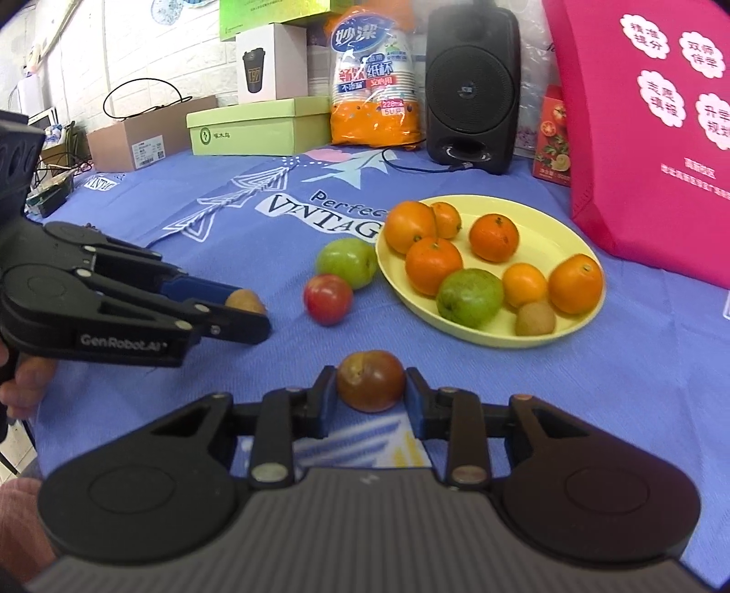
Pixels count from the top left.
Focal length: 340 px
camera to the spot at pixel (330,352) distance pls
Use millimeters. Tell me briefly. Around 200 mm.
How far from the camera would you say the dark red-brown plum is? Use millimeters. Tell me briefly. Looks like 130 mm.
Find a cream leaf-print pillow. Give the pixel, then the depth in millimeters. I can't find the cream leaf-print pillow in this picture.
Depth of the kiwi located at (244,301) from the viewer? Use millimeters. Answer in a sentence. It's about 194 mm away.
